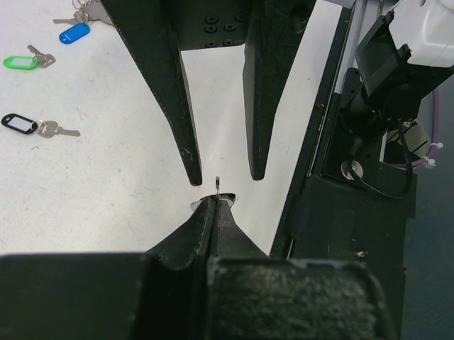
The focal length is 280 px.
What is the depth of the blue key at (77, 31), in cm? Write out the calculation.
Physical size ≈ 4.7 cm
Endpoints: (61, 41), (87, 25)
Apparent size = √((87 − 61)² + (41 − 25)²) = 31 px
Depth = focal length × physical size ÷ apparent size = 280 × 4.7 ÷ 31 = 42.5 cm
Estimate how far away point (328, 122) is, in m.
0.395
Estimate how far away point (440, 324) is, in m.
0.303
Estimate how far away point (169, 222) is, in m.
0.326
